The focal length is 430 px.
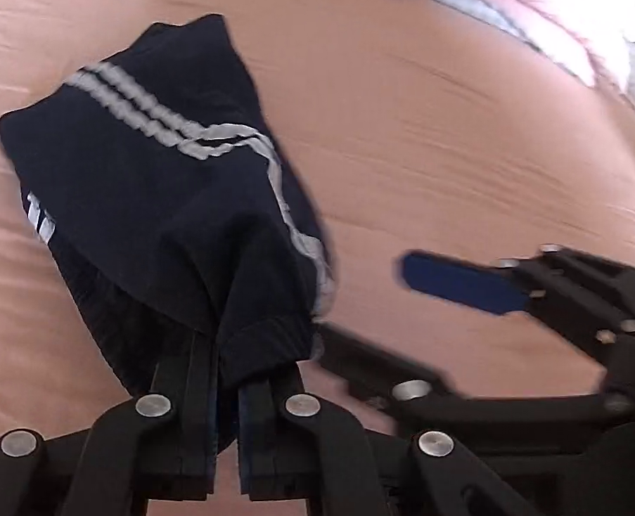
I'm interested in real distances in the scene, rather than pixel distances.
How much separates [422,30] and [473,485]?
634mm

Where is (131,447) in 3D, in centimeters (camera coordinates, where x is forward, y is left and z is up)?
(6.9, 3.2, -3.6)

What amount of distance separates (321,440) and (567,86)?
845mm

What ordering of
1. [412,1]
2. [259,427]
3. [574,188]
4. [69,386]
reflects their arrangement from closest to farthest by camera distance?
1. [259,427]
2. [69,386]
3. [574,188]
4. [412,1]

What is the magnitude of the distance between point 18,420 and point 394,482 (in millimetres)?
173

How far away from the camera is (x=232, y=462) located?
18.5 cm

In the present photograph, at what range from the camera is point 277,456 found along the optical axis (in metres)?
0.079

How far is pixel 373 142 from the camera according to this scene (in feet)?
1.180

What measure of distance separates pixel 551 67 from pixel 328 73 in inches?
23.32

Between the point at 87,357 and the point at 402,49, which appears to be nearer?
the point at 87,357

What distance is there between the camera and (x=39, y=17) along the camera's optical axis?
0.323 metres

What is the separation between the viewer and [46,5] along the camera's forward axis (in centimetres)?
33.8

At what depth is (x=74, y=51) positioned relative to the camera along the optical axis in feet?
1.007

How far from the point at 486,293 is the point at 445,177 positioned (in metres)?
0.202

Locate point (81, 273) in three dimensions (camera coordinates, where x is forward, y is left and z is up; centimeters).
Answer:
(18.1, 10.9, -1.0)

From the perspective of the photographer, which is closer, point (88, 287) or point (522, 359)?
point (88, 287)

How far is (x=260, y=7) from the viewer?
45.2 centimetres

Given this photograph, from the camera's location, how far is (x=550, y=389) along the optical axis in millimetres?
277

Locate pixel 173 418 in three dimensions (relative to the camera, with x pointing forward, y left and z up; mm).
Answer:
(81, 28, -34)

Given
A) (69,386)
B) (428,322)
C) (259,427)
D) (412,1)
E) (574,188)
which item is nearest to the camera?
(259,427)

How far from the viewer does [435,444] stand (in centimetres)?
7.9

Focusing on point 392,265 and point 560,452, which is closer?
point 560,452

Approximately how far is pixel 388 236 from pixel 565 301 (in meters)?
0.155
